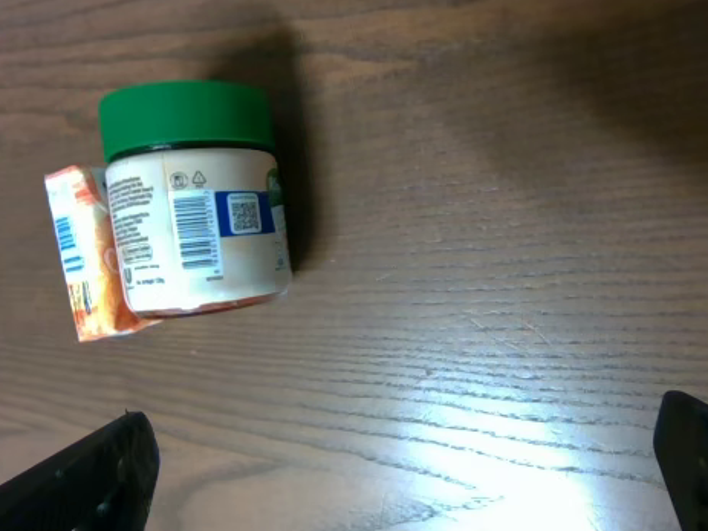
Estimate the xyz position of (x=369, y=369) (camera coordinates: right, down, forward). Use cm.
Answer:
(0.7, 4.7, 22.7)

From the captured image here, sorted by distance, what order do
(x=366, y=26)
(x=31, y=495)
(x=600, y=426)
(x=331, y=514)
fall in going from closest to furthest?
(x=31, y=495), (x=600, y=426), (x=366, y=26), (x=331, y=514)

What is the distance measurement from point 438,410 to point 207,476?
0.466 ft

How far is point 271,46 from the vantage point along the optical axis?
0.23m

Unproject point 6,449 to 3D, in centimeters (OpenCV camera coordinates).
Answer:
(-23.3, 12.4, 35.1)

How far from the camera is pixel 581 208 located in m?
0.18

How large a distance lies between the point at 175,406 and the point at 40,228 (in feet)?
0.45

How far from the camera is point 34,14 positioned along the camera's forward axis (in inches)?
11.52

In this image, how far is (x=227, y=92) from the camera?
19.1cm

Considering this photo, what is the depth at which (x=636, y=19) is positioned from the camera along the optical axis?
0.545ft

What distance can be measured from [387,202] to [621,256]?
95mm

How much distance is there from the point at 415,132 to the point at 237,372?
14.9 cm

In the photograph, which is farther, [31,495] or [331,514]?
[331,514]

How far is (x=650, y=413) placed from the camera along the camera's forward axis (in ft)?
0.58

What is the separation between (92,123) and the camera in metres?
0.28

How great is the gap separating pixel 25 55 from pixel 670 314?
358 millimetres

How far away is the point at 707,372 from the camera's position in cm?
16.8

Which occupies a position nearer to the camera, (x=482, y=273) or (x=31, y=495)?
(x=31, y=495)

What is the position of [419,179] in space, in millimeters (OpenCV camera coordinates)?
(28, -36, 206)

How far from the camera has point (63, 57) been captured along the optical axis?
286mm

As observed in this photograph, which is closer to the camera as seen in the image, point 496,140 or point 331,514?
point 496,140

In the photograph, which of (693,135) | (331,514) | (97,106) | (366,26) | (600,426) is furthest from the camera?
(97,106)

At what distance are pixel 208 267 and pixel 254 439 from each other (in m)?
0.12
